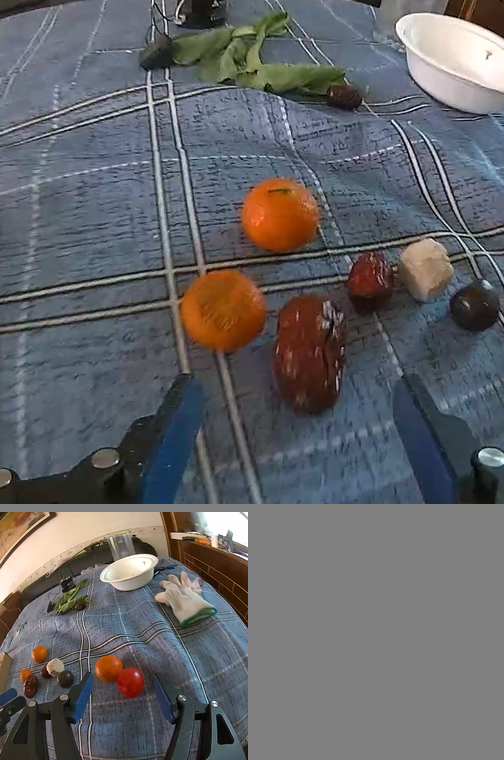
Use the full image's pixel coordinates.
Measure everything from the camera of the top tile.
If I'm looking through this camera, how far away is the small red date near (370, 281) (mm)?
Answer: 166 millimetres
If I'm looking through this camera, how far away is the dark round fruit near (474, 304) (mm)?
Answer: 167 millimetres
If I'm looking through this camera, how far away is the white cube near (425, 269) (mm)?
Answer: 166 millimetres
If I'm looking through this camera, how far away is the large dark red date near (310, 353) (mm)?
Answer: 133 millimetres
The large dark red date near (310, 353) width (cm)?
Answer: 2.5 centimetres
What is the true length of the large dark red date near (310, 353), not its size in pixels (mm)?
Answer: 44 millimetres
